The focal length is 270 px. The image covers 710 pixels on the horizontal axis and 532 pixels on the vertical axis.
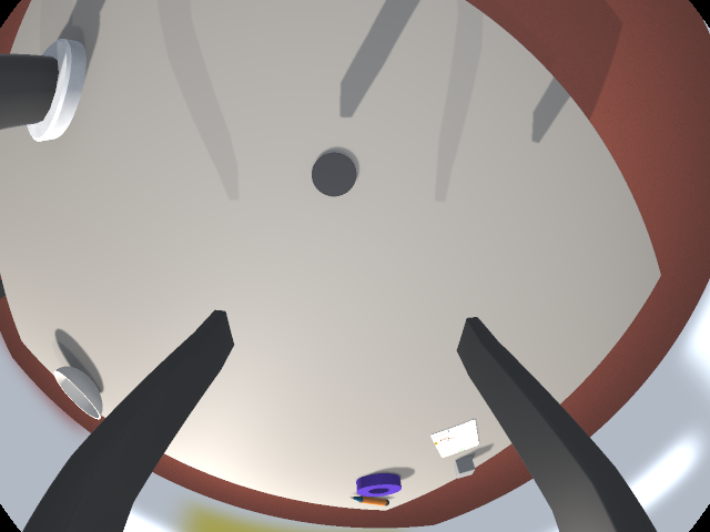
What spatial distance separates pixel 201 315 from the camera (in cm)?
17.5

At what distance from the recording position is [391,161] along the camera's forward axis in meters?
0.14

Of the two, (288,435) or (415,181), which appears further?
(288,435)

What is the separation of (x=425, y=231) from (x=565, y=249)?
0.12m

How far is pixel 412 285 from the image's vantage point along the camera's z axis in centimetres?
16.8

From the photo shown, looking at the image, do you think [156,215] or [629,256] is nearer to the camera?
[156,215]

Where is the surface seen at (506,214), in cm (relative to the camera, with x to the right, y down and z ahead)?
(9.7, -3.3, 14.9)

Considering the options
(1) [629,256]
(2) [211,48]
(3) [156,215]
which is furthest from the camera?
(1) [629,256]

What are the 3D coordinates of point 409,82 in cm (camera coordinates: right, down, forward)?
(2.9, -9.9, 11.7)

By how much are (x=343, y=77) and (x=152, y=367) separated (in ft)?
0.98

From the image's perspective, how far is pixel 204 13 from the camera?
0.09 meters

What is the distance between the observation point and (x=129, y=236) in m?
0.15

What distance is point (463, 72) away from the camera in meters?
0.11

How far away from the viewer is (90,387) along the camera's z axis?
208 mm

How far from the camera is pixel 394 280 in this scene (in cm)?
16.7

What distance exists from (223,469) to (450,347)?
0.41m

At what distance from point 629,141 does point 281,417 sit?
5.751 ft
